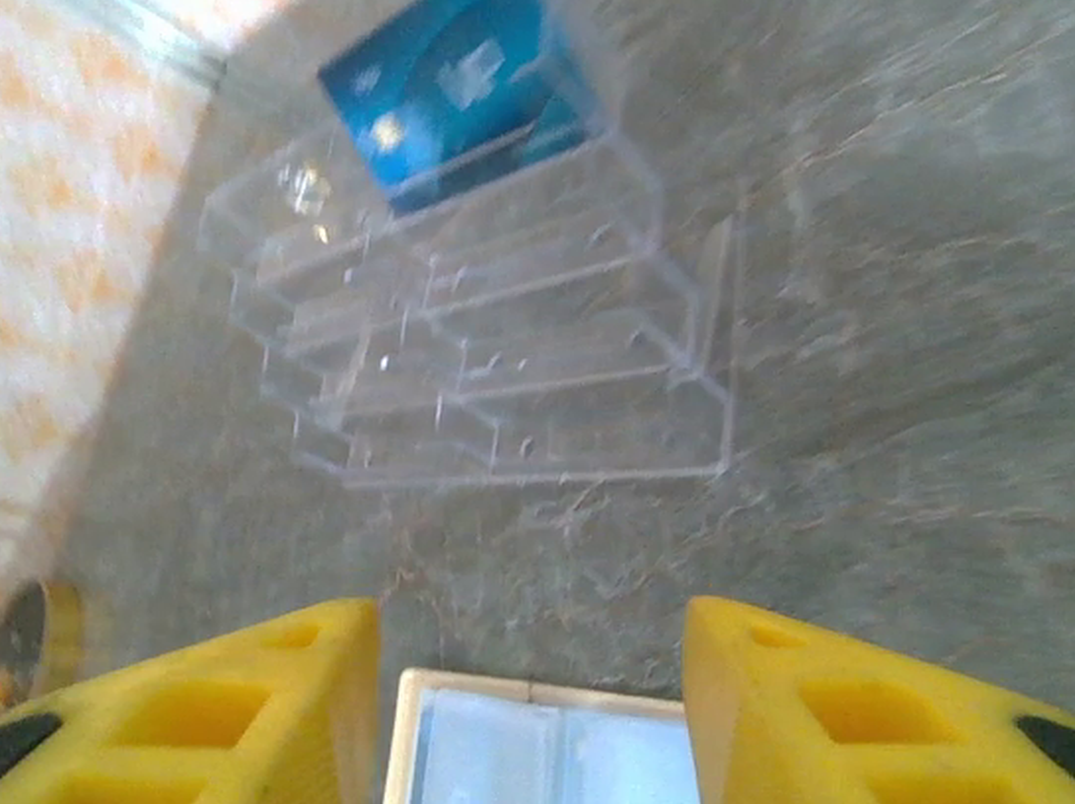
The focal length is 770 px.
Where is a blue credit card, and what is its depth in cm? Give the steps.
Location: (468, 89)
Edges: (418, 2), (511, 172)
Span in the image = √((511 − 418)² + (172 − 2)²) = 194 px
True span ≈ 5.3 cm
Distance = focal length × true span ÷ span in the image = 770 × 5.3 ÷ 194 = 21.0 cm
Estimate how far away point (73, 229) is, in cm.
72.1
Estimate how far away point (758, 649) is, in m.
0.075
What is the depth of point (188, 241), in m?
0.648
